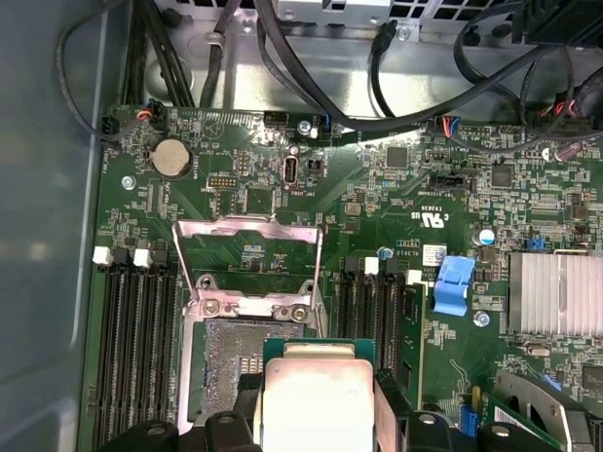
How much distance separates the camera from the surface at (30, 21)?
6.0 in

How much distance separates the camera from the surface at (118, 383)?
7.9 in

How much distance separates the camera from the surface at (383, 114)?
9.0 in

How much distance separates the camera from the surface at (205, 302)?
7.8 in

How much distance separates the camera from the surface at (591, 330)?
7.8 in

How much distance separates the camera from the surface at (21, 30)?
5.8 in

